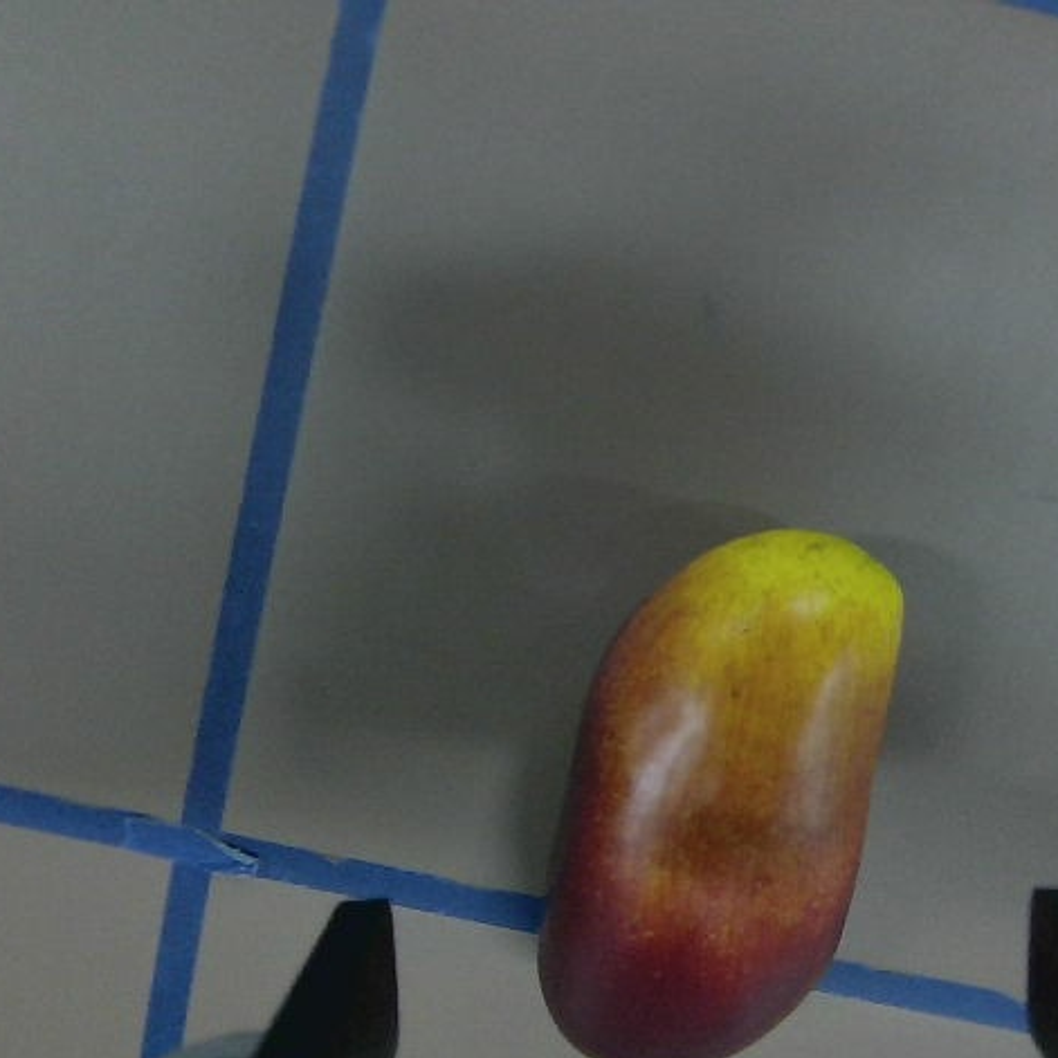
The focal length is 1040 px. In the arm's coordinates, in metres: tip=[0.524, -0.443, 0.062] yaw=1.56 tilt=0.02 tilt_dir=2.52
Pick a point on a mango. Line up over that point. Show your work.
Mango: pixel (735, 717)
Going straight down, the gripper lands at: (694, 857)
Error right in the image ≈ 0.008 m
Error up in the image ≈ 0.024 m
Image right, in the arm's axes = (cos(yaw), sin(yaw)) = (cos(1.56), sin(1.56)) = (0.011, 1.000)
Image up, in the arm's axes = (-sin(yaw), cos(yaw)) = (-1.000, 0.011)
Move = error right × image right + error up × image up = 0.008 × (0.011, 1.000) + 0.024 × (-1.000, 0.011) = (-0.024, 0.008) m
Target = tip + move = (0.524, -0.443) + (-0.024, 0.008) = (0.500, -0.435) m
Length of the move = √((-0.024)² + 0.008²) = 0.025 m
Already lined up (within 0.02 m)? 0.025 ≥ 0.02, so no
